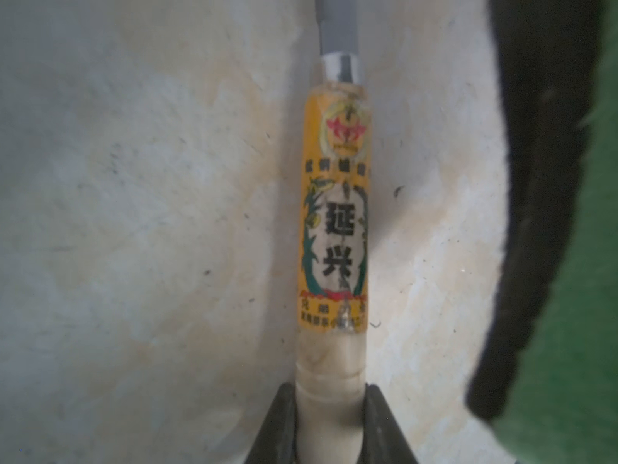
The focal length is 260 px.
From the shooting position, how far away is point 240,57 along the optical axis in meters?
0.081

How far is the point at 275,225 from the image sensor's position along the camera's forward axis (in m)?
0.087

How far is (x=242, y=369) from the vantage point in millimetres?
85

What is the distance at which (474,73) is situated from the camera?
0.114 m

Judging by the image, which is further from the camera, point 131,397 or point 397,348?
point 397,348

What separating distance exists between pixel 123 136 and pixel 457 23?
130mm

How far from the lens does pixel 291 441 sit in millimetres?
71

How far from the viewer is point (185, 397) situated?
7.9 centimetres

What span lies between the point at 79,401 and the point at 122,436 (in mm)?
15

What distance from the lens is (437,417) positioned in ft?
0.384

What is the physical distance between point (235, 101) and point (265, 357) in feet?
0.255

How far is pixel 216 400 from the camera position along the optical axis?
8.2 centimetres

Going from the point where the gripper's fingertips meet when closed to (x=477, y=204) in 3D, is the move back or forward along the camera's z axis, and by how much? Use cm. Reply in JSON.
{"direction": "forward", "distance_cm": 2.7}

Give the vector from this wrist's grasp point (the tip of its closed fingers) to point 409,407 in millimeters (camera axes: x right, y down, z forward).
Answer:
(40, 19, 18)

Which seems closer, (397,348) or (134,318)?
(134,318)

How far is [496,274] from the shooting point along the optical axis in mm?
127

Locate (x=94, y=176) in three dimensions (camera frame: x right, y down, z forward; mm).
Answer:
(-55, -13, 70)

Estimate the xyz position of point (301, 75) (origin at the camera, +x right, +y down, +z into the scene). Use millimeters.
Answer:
(-2, -47, 87)

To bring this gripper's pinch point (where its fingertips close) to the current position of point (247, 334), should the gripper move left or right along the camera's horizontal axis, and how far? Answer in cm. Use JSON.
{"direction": "left", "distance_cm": 2.5}

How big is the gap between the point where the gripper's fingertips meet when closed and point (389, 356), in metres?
0.033

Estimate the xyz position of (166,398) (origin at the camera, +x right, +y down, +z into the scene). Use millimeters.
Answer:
(-43, 47, 78)

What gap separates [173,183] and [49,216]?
29 millimetres

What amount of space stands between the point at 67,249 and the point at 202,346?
0.042m

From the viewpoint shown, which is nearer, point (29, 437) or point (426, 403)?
point (29, 437)
